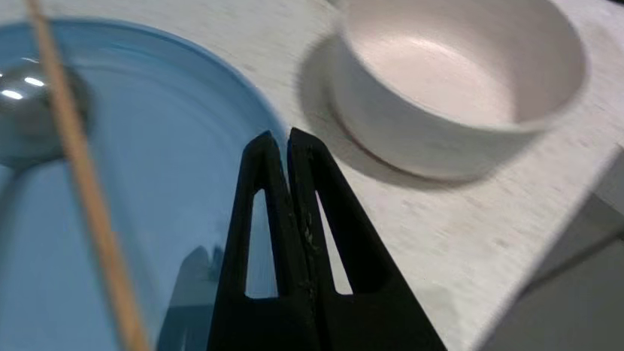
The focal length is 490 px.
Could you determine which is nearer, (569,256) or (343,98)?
(343,98)

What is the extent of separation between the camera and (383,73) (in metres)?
0.266

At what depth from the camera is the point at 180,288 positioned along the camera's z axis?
0.184 metres

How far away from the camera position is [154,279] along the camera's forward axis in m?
0.185

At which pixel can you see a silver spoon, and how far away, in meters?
[15,113], 0.196 meters

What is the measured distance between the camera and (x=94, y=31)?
22.9cm

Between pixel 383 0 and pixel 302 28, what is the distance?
0.162 feet

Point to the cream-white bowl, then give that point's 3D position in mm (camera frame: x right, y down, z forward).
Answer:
[451,68], at (75, -58, 275)

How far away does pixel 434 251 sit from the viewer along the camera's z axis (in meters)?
0.222

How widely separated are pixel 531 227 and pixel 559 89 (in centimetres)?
6.3

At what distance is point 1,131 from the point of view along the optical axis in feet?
0.631

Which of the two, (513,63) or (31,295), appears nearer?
(31,295)

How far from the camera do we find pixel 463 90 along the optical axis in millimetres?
268

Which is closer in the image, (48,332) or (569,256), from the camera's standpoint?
(48,332)

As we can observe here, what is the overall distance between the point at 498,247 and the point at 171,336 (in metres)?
0.146

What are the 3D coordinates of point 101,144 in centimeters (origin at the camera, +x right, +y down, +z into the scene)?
(-9.6, -1.4, 21.2)

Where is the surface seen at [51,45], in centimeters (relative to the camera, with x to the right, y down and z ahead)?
(-12.1, -6.0, 21.3)

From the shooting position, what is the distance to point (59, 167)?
7.98 inches

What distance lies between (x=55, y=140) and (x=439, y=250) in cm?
17.4
